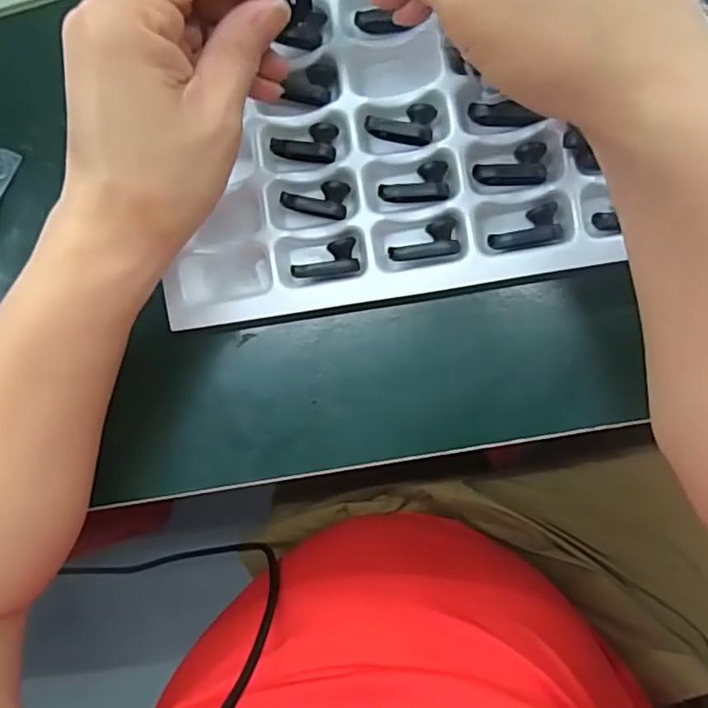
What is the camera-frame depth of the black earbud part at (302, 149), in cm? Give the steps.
Edges: (269, 145), (336, 150)
Actual span across the line of sight ≈ 3.5 cm
Apparent span = √((336 − 269)² + (150 − 145)²) = 67 px
Focal length ≈ 590 px
Distance from the camera = focal length × actual span / apparent span = 590 × 3.5 / 67 = 30.8 cm
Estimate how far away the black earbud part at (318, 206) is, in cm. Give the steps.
Edges: (280, 196), (346, 207)
Actual span across the line of sight ≈ 3.5 cm
Apparent span = √((346 − 280)² + (207 − 196)²) = 67 px
Distance from the camera = focal length × actual span / apparent span = 590 × 3.5 / 67 = 30.8 cm
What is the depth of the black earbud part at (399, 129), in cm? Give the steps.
Edges: (365, 120), (432, 130)
Actual span across the line of sight ≈ 3.5 cm
Apparent span = √((432 − 365)² + (130 − 120)²) = 68 px
Distance from the camera = focal length × actual span / apparent span = 590 × 3.5 / 68 = 30.4 cm
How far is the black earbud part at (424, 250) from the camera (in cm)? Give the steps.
Edges: (388, 255), (459, 242)
Actual span across the line of sight ≈ 3.7 cm
Apparent span = √((459 − 388)² + (255 − 242)²) = 72 px
Distance from the camera = focal length × actual span / apparent span = 590 × 3.7 / 72 = 30.3 cm
